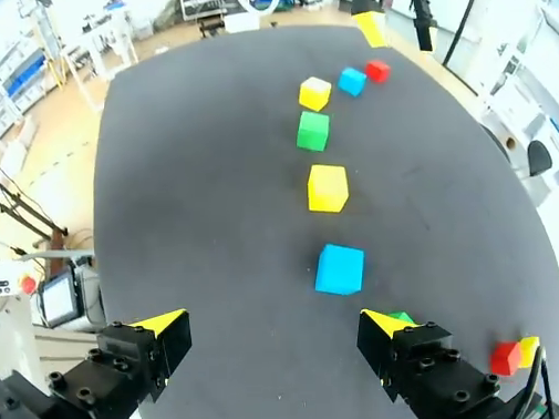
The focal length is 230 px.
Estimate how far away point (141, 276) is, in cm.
18.4
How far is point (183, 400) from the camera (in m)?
0.14
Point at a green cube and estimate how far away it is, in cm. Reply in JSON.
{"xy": [313, 131], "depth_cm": 22.1}
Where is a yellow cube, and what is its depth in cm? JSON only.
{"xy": [328, 192], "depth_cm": 19.1}
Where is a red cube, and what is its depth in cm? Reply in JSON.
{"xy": [378, 70], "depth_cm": 30.5}
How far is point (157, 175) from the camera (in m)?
0.23
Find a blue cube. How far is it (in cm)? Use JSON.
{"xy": [340, 264], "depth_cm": 16.6}
